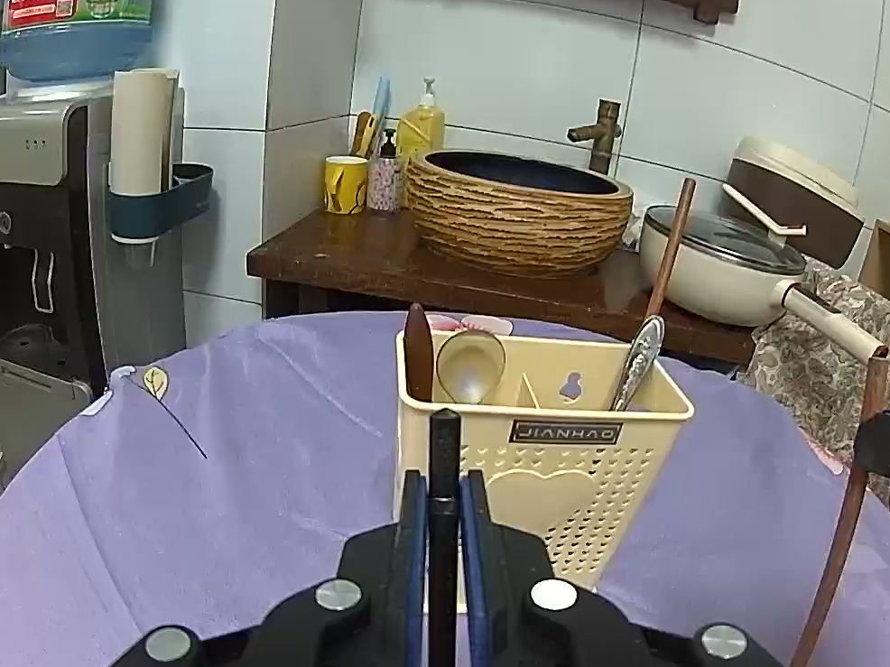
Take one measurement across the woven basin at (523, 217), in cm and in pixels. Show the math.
Real size ≈ 33.8 cm
Edge pixels: (407, 196), (622, 233)
Apparent size = √((622 - 407)² + (233 - 196)²) = 218 px
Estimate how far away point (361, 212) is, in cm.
107.1
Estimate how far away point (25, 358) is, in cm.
72.6
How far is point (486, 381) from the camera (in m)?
0.301
